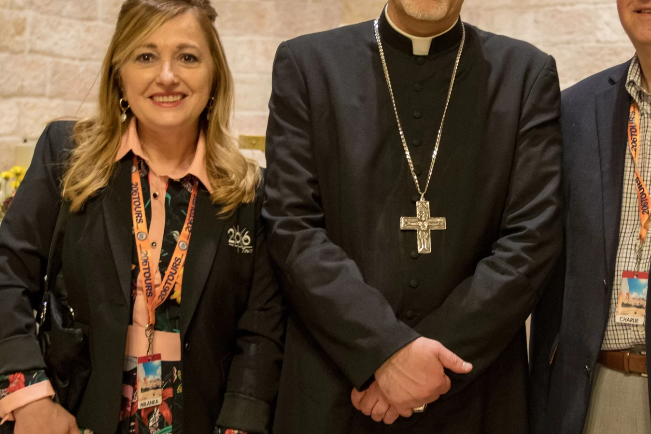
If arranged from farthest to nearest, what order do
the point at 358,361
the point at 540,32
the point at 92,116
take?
the point at 540,32, the point at 92,116, the point at 358,361

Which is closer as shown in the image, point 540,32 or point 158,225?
point 158,225

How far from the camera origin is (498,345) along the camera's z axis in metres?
1.95

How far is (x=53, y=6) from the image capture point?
6469mm

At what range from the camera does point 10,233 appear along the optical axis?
212cm

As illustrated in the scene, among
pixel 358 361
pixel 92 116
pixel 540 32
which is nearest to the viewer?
pixel 358 361

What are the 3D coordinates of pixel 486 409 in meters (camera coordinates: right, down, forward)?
(0.35, 0.41, 2.05)

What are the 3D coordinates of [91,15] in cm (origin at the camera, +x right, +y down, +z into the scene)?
(-156, -135, 661)

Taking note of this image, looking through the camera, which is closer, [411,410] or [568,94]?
[411,410]

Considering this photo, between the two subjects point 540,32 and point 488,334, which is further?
point 540,32

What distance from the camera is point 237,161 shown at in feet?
7.09

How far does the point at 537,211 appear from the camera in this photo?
79.4 inches

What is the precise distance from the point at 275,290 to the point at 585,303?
670mm

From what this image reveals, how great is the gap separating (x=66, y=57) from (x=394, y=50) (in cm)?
477

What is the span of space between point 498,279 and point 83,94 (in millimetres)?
5174

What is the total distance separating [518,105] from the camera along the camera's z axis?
6.98 ft

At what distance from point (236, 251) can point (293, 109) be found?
33cm

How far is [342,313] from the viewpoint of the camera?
1899 millimetres

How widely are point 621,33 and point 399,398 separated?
5.20 m

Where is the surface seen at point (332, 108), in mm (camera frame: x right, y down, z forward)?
(18, -239, 2143)

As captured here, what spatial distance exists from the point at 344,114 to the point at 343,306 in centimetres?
46

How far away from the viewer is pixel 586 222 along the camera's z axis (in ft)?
6.71

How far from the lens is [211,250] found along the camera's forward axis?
6.80 ft
